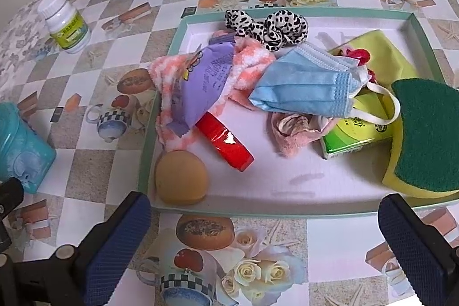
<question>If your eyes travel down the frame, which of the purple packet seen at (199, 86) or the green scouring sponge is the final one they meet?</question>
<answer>the green scouring sponge</answer>
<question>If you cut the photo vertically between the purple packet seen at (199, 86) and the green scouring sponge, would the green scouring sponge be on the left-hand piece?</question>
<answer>no</answer>
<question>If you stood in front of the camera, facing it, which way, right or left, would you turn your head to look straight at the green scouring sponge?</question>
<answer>left</answer>
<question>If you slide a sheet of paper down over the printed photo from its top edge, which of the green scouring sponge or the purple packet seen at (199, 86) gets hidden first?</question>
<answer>the purple packet</answer>
